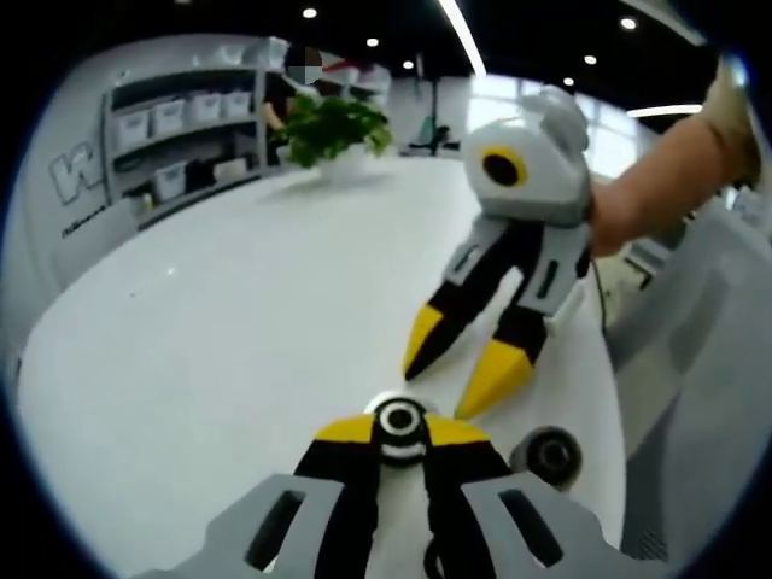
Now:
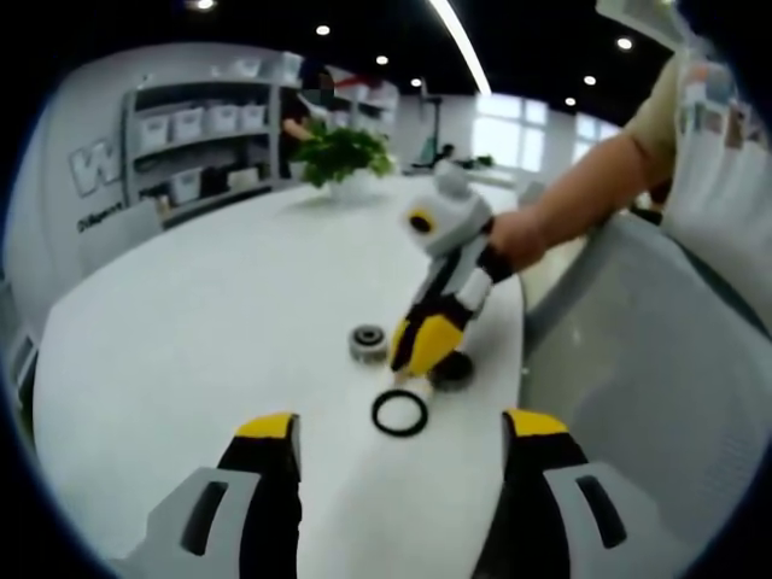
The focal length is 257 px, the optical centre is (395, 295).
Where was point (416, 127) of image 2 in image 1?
[412, 108]
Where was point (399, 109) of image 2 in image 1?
[392, 91]
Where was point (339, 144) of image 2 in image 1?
[331, 115]
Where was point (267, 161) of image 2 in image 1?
[254, 150]
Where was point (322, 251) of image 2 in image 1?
[312, 244]
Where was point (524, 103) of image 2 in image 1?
[520, 83]
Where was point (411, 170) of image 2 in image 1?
[409, 151]
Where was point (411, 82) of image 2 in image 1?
[404, 65]
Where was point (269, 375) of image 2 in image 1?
[235, 480]
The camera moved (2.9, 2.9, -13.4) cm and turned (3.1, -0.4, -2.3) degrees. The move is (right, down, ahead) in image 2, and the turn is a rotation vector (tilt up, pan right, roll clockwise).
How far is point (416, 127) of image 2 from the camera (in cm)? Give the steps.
In image 1: (412, 108)
Lens distortion: too large to triangulate
Depth by eye ≈ 428.4 cm
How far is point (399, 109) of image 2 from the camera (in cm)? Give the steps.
In image 1: (392, 91)
Lens distortion: too large to triangulate
Depth by eye ≈ 421.2 cm
